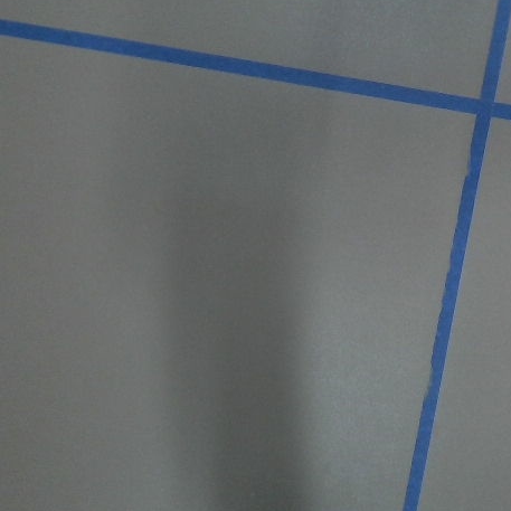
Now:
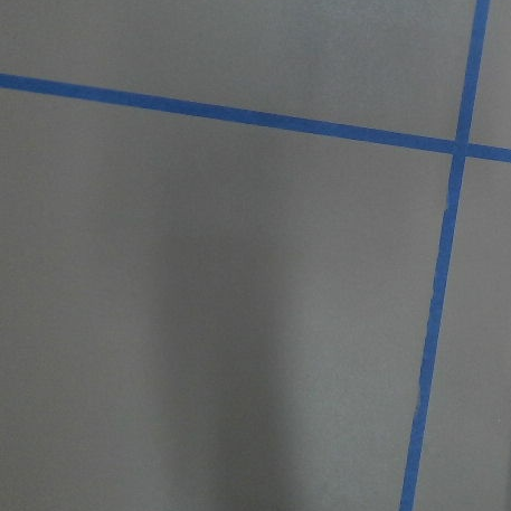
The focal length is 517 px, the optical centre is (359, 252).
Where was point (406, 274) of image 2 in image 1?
[421, 245]
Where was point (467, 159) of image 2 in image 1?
[493, 120]
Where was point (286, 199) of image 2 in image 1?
[293, 160]
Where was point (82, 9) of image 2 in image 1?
out of view
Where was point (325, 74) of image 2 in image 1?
[339, 22]
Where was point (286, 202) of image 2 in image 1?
[293, 164]
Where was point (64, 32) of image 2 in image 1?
out of view
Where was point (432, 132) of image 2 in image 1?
[454, 89]
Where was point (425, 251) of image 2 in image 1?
[442, 220]
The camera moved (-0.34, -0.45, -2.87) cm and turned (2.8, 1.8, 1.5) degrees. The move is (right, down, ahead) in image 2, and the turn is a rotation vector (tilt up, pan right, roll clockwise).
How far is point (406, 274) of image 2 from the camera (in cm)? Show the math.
In image 1: (421, 245)
Lens distortion: small
Corrected for the turn = (421, 245) rotated by (-2.8, -1.8, -1.5) degrees = (405, 269)
Shift in y = 269 - 274 = -5 px, too small to triangulate
Depth by eye ≈ 38.8 cm
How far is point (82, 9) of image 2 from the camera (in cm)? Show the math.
In image 1: out of view, so can't triangulate
Depth by eye ≈ 37.0 cm
